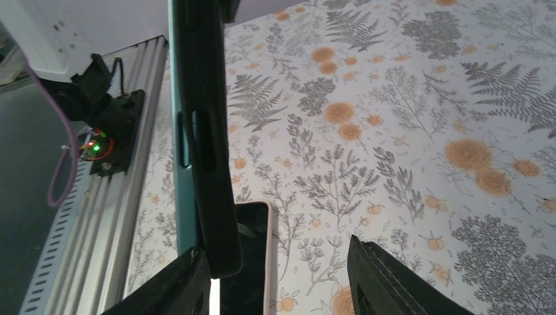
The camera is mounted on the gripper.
How far is point column 220, row 212 from me, looking through this camera? Use centimeters.
Answer:
9.2
is the camera less than 10 cm away from point column 532, row 267
Yes or no?
Answer:
no
Less than 30 cm between the lens and point column 242, row 41? Yes or no?
Answer:
no
Nearer to camera: point column 353, row 90, or point column 342, row 205?
Answer:
point column 342, row 205
i need the depth for point column 427, row 229
Use centimeters.
Answer:
29.6
